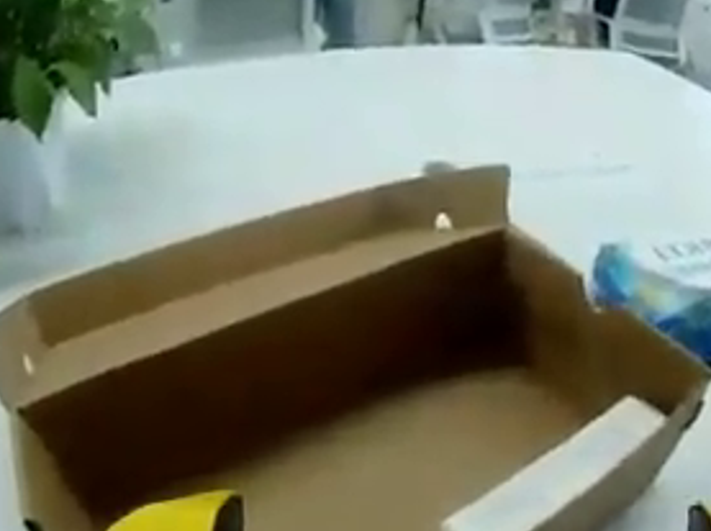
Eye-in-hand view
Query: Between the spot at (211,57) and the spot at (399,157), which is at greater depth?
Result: the spot at (211,57)
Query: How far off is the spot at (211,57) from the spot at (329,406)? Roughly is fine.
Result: 1.76 meters
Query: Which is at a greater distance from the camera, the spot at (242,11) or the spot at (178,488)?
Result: the spot at (242,11)
